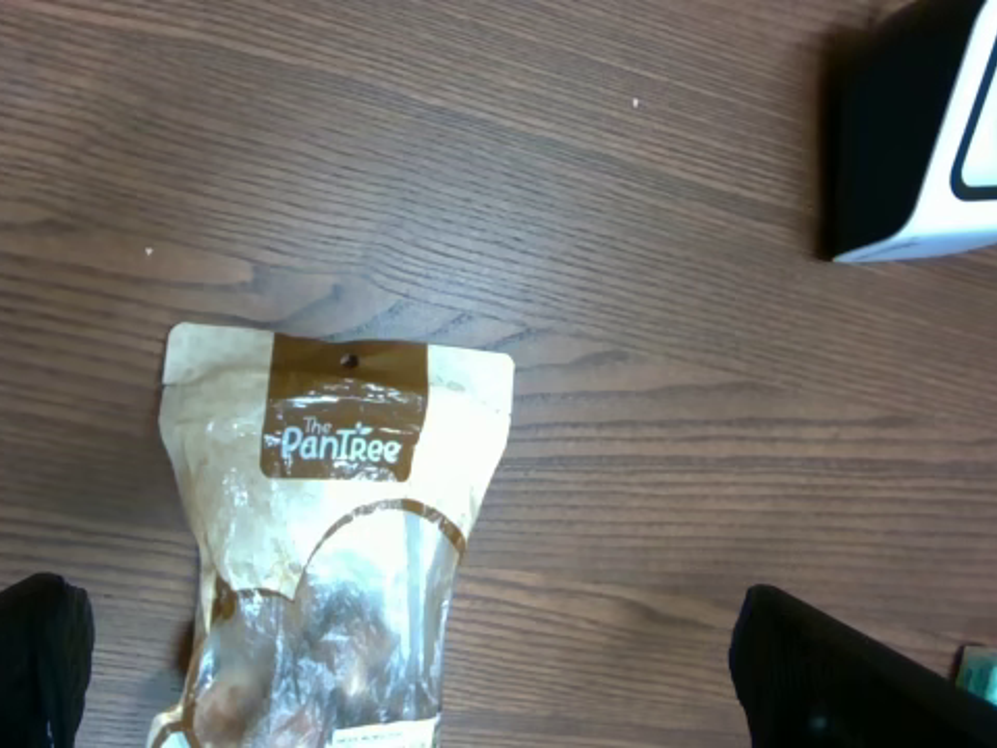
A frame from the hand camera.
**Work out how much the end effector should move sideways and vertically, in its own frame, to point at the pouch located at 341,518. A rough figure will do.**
left by 3 cm, then down by 11 cm

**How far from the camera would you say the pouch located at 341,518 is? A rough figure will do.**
29 cm

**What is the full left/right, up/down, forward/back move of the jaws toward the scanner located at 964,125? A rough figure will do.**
right by 24 cm, then up by 4 cm, then forward by 23 cm

